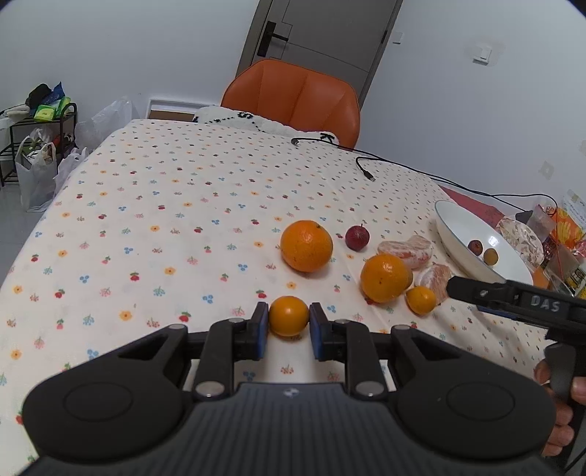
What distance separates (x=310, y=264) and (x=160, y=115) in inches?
62.03

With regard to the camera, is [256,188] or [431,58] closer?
[256,188]

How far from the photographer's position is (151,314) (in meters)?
0.146

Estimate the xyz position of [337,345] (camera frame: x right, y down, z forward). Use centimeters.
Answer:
(1.9, 4.0, 10.1)

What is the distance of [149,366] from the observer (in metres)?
0.064

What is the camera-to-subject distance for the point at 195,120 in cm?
76.4

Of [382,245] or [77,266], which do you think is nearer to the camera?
[77,266]

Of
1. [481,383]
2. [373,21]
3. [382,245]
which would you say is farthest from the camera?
[373,21]

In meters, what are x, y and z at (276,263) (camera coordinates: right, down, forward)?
(-0.012, 0.015, 0.220)

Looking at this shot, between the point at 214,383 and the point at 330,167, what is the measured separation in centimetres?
43.5

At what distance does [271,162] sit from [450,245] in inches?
10.82

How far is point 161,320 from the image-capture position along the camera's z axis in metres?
0.146

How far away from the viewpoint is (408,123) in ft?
4.307

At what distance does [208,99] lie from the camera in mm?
1448

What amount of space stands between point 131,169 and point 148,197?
0.224 feet

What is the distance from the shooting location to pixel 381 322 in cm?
20.1

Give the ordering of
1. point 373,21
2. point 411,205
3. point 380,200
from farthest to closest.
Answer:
point 373,21, point 411,205, point 380,200

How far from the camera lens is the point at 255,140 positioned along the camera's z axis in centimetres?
45.5

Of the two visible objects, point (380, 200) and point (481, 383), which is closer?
point (481, 383)

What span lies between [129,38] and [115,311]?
5.646 ft

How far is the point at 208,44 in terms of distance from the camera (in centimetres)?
121.6

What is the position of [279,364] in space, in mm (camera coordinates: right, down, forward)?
(-6, 70, 150)

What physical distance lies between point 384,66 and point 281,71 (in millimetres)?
1071
